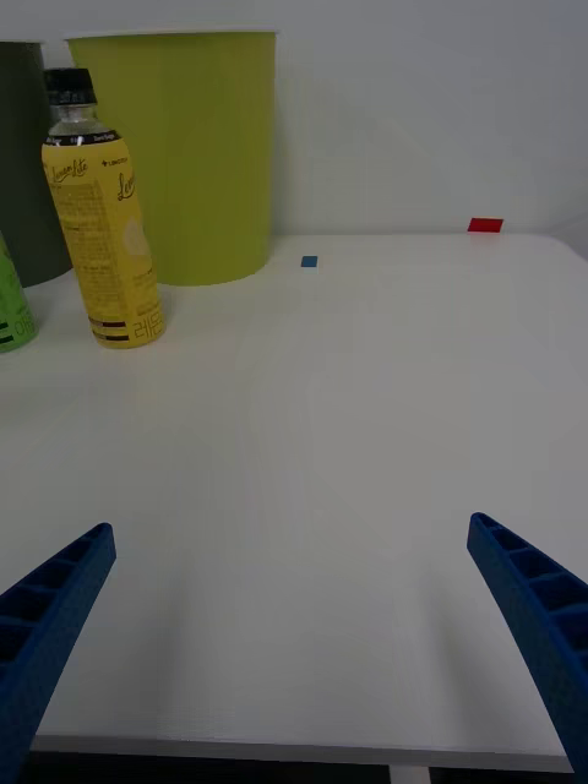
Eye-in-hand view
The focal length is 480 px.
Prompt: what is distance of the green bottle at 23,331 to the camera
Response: 0.436 m

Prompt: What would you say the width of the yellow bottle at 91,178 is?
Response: 0.059 m

